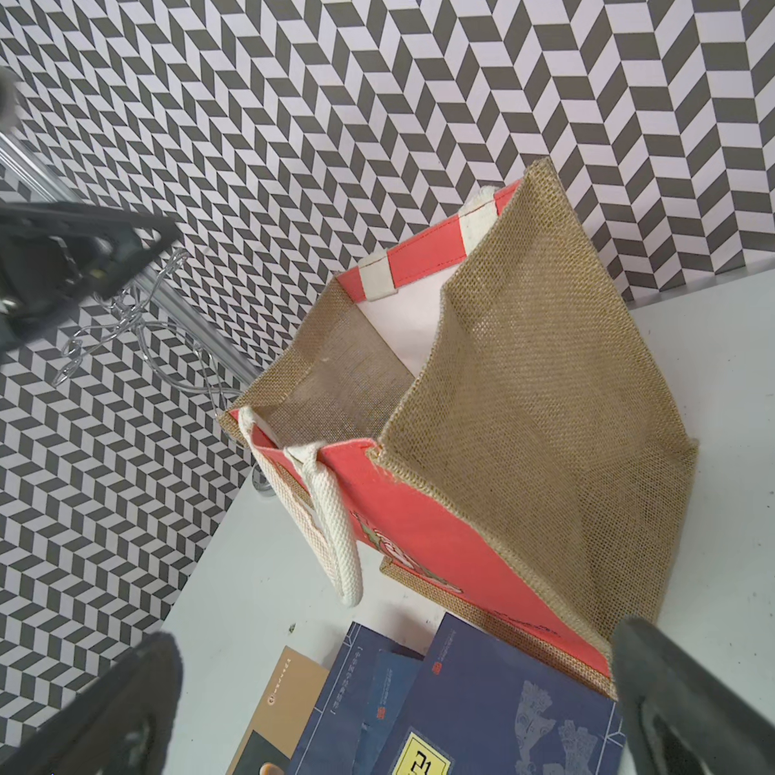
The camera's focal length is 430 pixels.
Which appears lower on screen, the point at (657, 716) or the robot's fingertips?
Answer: The point at (657, 716) is lower in the photo.
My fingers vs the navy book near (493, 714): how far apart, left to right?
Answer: 8 cm right to line up with the navy book near (493, 714).
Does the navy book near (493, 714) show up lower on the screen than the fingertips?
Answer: Yes.
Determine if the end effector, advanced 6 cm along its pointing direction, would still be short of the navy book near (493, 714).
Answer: Yes.
